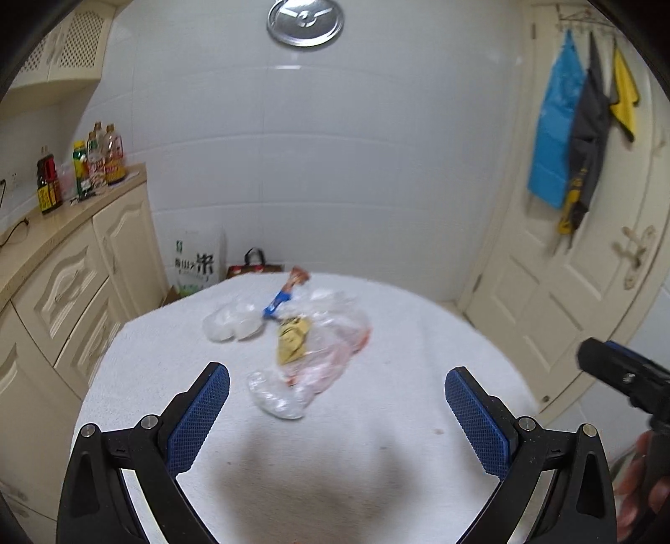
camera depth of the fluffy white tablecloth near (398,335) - 366 millimeters.
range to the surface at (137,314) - 717 millimeters.
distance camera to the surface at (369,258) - 1236 millimeters.
